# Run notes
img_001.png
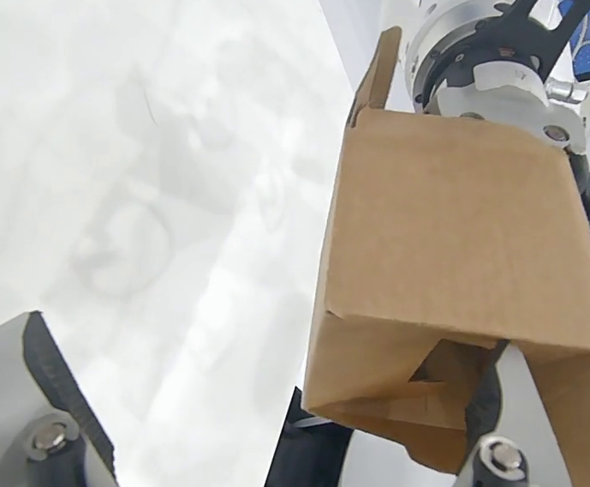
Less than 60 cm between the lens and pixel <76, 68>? Yes
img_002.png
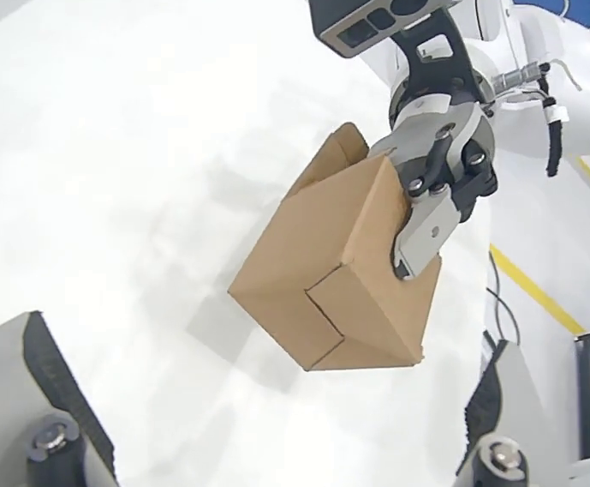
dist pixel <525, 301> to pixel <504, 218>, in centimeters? 44.6 cm
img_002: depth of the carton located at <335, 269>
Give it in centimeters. 18.0 cm
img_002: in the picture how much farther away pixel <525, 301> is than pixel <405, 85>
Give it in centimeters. 156.6 cm
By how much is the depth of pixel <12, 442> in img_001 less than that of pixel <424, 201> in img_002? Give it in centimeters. 15.4 cm
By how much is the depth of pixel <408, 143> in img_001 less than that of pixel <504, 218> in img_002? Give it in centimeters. 194.3 cm
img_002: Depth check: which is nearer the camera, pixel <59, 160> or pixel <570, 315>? Pixel <59, 160>
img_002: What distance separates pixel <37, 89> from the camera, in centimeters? 32.1 cm
